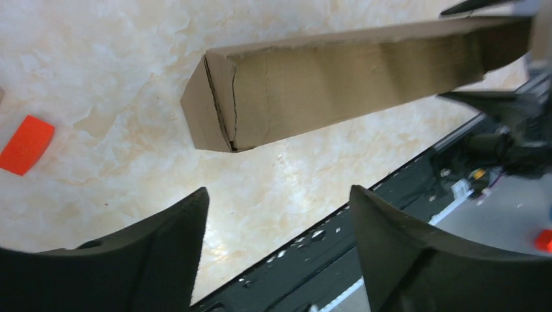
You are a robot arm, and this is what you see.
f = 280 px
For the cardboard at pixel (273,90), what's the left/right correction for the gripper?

left: 0.005 m

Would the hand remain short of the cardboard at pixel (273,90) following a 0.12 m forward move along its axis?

nope

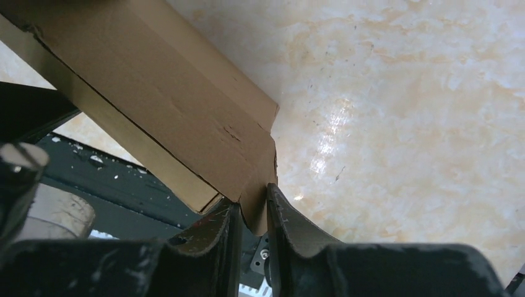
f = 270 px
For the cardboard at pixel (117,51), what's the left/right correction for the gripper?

left: 0.066 m

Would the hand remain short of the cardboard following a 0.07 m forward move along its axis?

nope

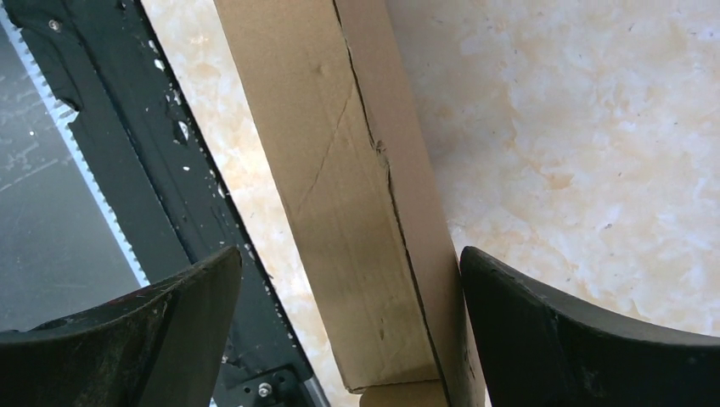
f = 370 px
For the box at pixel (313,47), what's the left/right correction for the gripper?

left: 0.013 m

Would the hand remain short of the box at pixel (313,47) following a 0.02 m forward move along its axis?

yep

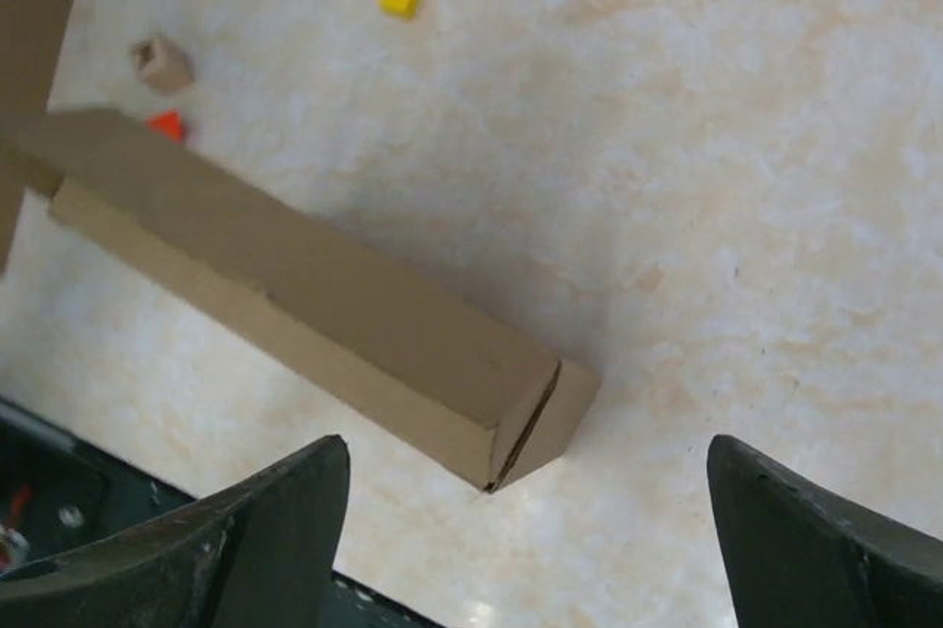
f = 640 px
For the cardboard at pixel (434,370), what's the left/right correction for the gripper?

left: 0.036 m

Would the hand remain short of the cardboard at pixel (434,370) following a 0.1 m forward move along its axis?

nope

